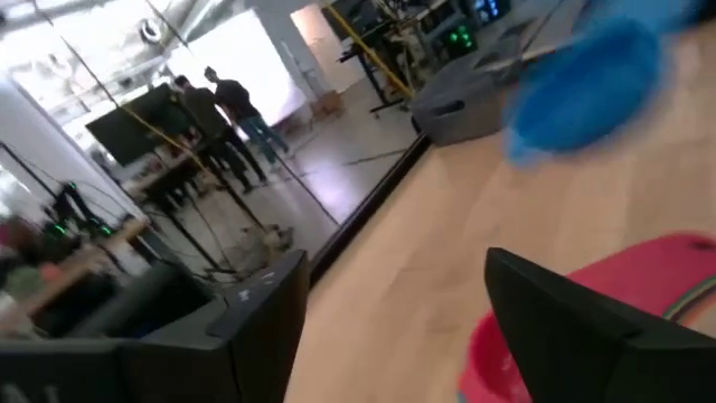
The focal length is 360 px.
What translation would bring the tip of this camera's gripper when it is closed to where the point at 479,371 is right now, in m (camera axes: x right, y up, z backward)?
(0.045, -0.058, -0.059)

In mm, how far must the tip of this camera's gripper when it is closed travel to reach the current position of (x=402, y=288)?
256

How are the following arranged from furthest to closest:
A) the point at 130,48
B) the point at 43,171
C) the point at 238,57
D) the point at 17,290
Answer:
the point at 238,57 → the point at 130,48 → the point at 43,171 → the point at 17,290

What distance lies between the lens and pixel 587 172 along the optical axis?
35.0cm

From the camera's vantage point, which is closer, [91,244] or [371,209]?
[371,209]

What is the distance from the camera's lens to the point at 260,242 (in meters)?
3.10

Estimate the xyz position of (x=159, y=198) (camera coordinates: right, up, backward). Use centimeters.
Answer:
(-146.6, 4.9, -262.4)

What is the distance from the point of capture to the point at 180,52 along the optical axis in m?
3.71

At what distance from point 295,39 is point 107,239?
127.50 inches

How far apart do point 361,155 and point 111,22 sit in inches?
104.73

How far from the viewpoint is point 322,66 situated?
4.60 metres

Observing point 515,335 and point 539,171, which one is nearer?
point 515,335

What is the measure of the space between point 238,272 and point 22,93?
2098 millimetres

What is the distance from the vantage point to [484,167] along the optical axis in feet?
1.53

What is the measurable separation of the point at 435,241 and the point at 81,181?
3323 mm

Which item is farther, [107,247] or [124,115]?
[124,115]

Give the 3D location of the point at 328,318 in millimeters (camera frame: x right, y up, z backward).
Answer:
(-34, -118, -380)

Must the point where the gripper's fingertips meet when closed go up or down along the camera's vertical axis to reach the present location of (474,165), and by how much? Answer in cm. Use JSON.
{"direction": "up", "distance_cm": 7.3}

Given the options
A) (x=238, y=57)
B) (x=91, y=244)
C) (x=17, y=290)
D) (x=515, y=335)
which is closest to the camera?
(x=515, y=335)

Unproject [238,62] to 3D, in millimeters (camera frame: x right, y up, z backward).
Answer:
(-1375, 1613, -4064)

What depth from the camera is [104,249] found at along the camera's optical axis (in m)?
2.06

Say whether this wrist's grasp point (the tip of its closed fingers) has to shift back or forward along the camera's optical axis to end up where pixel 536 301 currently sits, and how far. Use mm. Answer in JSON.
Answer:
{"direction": "back", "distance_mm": 32}

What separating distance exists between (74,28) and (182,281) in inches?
105.01

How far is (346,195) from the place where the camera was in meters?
3.13

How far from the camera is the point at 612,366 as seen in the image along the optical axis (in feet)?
0.19

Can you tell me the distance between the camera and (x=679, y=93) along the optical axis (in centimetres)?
37.4

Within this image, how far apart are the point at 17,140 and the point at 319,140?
3.25 metres
